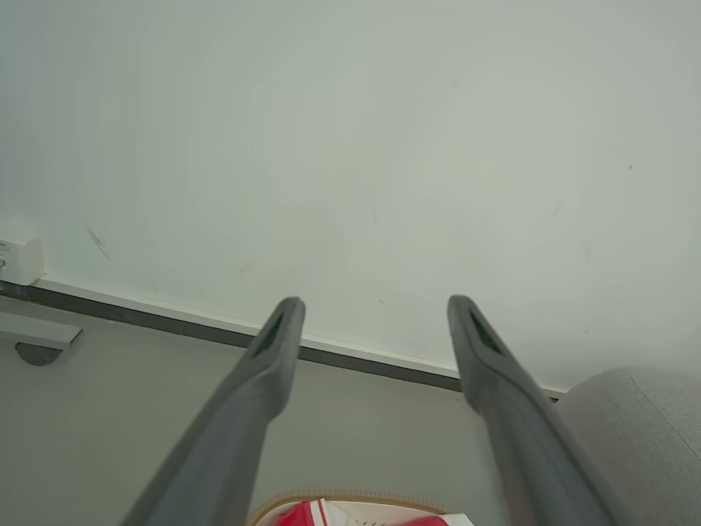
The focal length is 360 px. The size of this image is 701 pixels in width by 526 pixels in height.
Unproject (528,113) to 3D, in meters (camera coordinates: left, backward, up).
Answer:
(-0.288, -0.568, 0.242)

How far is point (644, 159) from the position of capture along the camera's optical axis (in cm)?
59.9

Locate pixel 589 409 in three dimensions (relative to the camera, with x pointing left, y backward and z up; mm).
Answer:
(-390, -545, -239)

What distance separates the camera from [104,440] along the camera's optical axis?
0.545 meters

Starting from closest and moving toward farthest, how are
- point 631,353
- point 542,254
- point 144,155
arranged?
point 144,155 → point 542,254 → point 631,353

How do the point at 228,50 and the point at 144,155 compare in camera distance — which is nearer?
the point at 228,50

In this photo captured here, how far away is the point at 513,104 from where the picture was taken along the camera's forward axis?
562mm

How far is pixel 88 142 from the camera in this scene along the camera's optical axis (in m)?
0.588

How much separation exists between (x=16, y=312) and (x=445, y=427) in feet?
2.894

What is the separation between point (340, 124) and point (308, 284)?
306mm

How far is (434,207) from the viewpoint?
2.107ft

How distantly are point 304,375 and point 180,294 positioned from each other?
0.999 feet

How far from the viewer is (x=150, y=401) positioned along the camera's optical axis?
624 millimetres

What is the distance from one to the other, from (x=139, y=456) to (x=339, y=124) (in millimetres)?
604

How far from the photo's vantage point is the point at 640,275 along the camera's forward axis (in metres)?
0.711

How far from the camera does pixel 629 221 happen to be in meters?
0.654

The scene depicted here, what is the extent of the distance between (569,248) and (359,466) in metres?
0.581

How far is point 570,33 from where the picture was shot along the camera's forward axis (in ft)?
1.689

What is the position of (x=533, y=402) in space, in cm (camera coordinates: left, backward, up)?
(-3.6, -6.7, -2.8)

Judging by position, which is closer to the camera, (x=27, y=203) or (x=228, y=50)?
(x=228, y=50)

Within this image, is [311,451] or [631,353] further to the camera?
[631,353]

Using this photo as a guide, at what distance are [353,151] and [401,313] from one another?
1.136 ft

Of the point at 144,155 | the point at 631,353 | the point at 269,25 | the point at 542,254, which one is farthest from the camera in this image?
the point at 631,353
